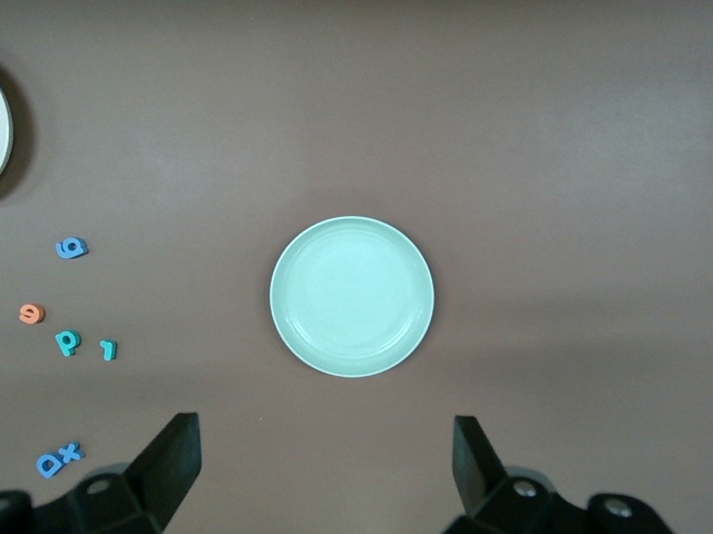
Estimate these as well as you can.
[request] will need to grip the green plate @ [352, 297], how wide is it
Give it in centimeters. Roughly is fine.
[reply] 20 cm
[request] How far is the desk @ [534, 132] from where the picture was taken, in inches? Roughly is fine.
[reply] 20 in
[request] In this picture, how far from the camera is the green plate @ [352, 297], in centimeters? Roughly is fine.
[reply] 54 cm
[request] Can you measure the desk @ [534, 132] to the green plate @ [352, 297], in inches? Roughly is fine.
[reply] 12 in
